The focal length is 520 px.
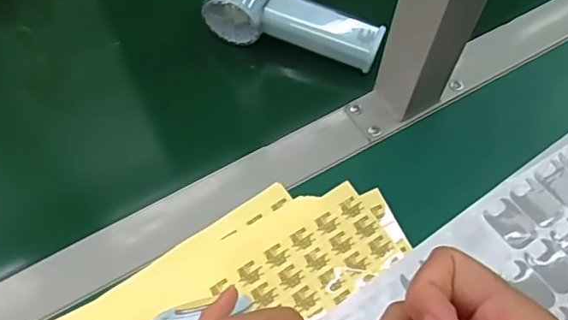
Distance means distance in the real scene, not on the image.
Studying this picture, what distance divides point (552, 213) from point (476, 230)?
0.055 m

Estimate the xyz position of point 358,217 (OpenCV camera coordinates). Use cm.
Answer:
(5.3, 4.1, 38.4)

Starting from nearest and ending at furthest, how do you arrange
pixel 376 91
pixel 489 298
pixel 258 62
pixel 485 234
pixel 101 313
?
1. pixel 489 298
2. pixel 101 313
3. pixel 485 234
4. pixel 376 91
5. pixel 258 62

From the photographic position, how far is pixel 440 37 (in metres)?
0.340

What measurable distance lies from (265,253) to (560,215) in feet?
0.691

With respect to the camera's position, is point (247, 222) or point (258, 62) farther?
point (258, 62)

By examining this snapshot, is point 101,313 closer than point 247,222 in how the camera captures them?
Yes

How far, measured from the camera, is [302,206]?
387 millimetres

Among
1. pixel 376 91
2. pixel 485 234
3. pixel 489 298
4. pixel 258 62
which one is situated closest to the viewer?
pixel 489 298

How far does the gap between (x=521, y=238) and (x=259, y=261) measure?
18.3cm

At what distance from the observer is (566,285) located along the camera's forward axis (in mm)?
360

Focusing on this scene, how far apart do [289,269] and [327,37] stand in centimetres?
19.5

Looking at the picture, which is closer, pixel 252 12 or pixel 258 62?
pixel 252 12

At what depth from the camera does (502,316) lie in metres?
0.195

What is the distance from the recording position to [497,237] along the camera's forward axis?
0.379 meters

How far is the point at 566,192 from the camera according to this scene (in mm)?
392

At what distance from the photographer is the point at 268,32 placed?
1.469 ft

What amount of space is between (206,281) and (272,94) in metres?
0.531

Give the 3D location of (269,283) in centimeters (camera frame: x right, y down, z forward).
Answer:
(-1.0, 8.3, 35.8)

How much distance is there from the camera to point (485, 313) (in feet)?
0.653

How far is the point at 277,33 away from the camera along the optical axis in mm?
446

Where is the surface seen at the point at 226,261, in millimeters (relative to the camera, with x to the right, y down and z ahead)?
(-41, 70, 364)

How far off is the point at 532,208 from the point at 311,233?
159 mm
